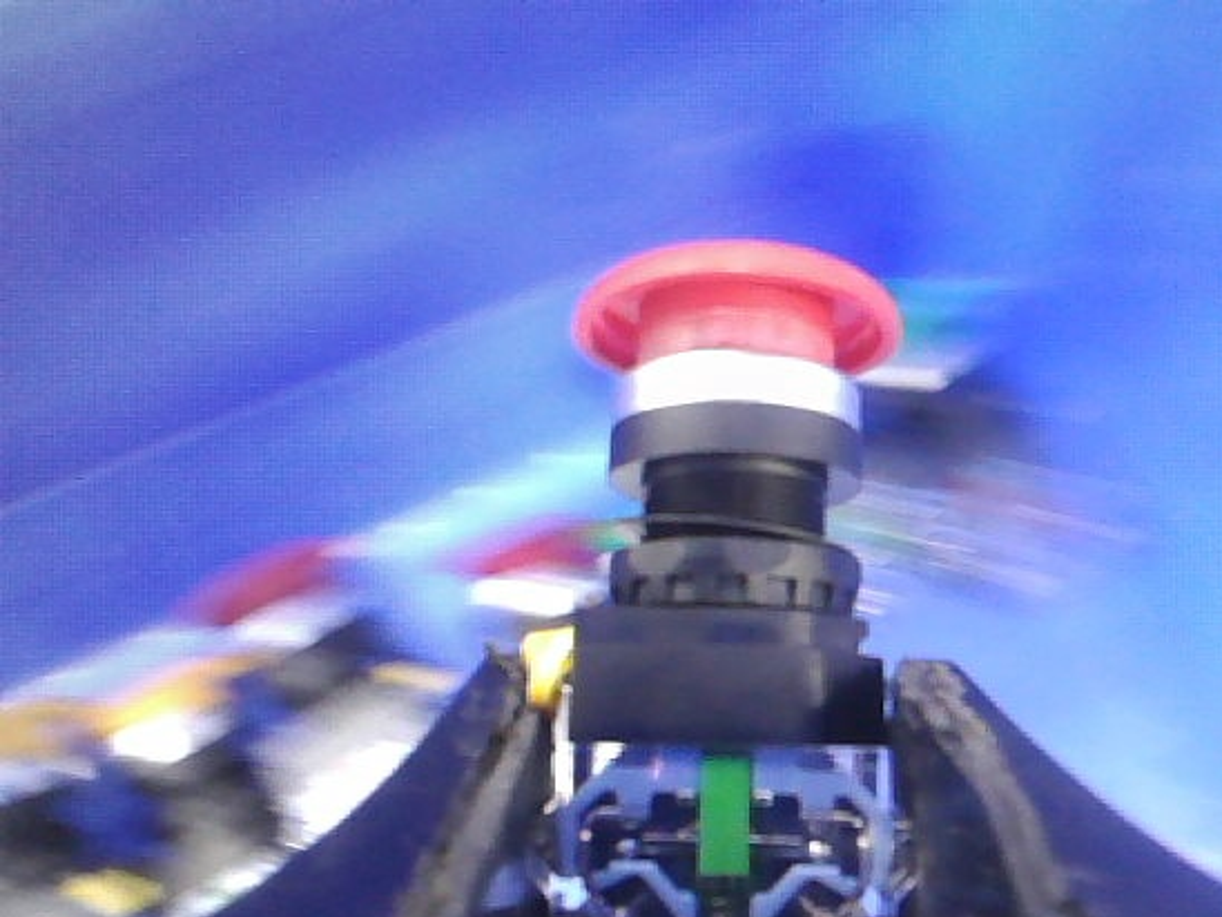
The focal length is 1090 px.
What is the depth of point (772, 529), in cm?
11.4
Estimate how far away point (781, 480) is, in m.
0.116
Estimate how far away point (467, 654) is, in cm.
27.1
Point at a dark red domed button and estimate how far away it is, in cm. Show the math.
Location: (781, 300)
Endpoints: (581, 303), (895, 309)
Size in pixels = √((895 - 581)² + (309 - 303)²) = 314 px
True size ≈ 3.5 cm
Distance from the camera = focal length × true size / size in pixels = 1090 × 3.5 / 314 = 12.1 cm
